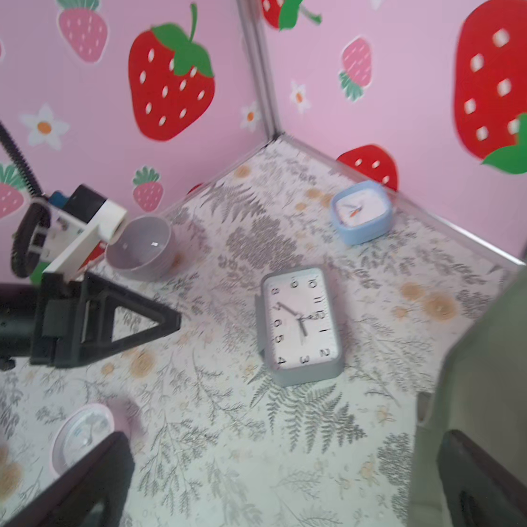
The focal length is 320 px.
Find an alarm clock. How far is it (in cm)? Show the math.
Position in the image: (361, 204)
Edge pixels: (333, 224), (390, 201)
Span in the image = √((390 − 333)² + (224 − 201)²) = 61 px
Real span ≈ 9.6 cm
Depth = focal length × real span / span in the image = 320 × 9.6 / 61 = 50.4 cm
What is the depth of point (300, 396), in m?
0.410
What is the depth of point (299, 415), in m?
0.397
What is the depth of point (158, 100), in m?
0.593
